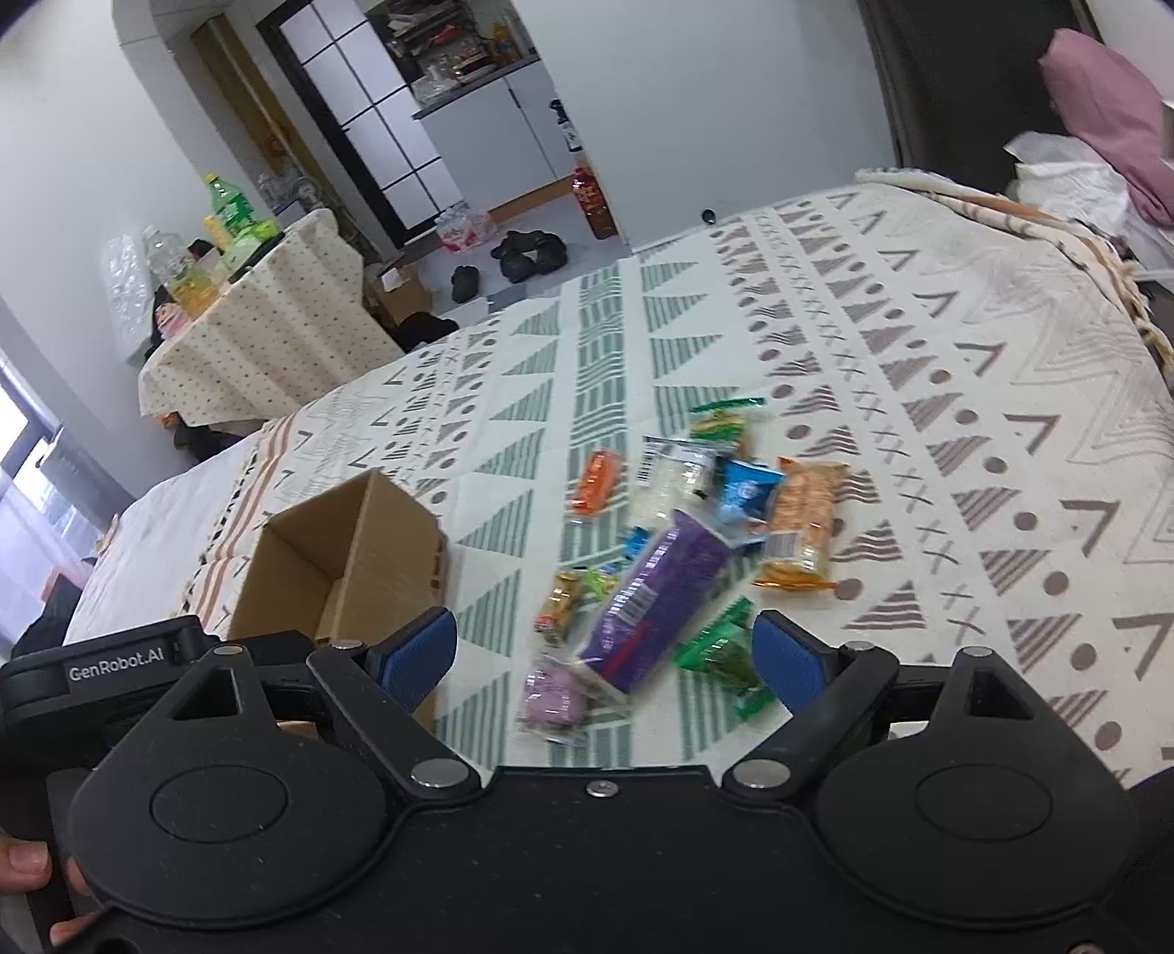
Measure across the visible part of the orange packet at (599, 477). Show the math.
Real size ~ 5.6 cm
Endpoints: (583, 517), (611, 451)
Size in the image = sqrt((611 - 583)**2 + (517 - 451)**2) = 72 px
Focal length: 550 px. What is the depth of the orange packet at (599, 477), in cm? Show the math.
Distance from the camera = focal length * real size / size in the image = 550 * 5.6 / 72 = 42.8 cm
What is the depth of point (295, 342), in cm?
93.5
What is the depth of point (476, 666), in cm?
35.8
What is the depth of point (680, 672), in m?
0.30
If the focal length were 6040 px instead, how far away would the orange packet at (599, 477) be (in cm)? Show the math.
Distance from the camera = focal length * real size / size in the image = 6040 * 5.6 / 72 = 469.8 cm
